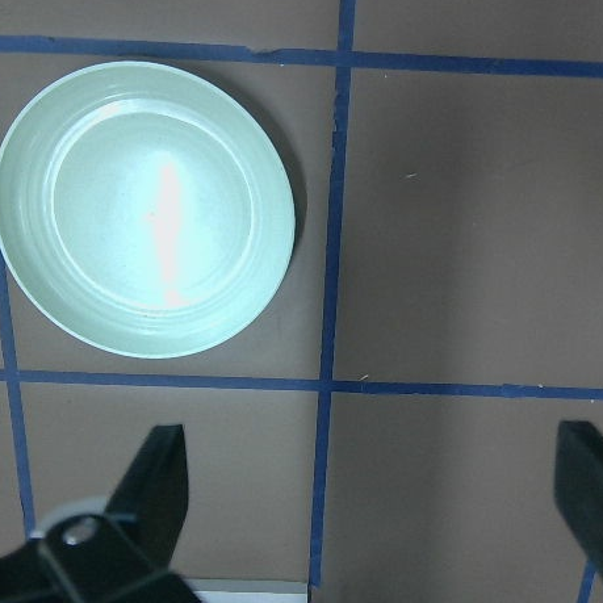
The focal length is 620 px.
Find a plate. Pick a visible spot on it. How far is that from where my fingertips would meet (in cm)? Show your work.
Where the fingertips would meet: at (370, 435), depth ≈ 15.9 cm
Plate: at (145, 209), depth ≈ 42.5 cm
Ahead = object depth - fingertip depth = 42.5 - 15.9 = 26.6 cm
Right of the fingertips ≈ -13.6 cm
Down from the fingertips ≈ -9.2 cm
Distance = sqrt(ahead^2 + right^2 + down^2) = sqrt(26.6^2 + (-13.6)^2 + (-9.2)^2) = 31.3 cm
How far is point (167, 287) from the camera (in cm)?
44.1
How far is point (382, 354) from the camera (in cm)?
46.8
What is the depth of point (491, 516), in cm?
51.8
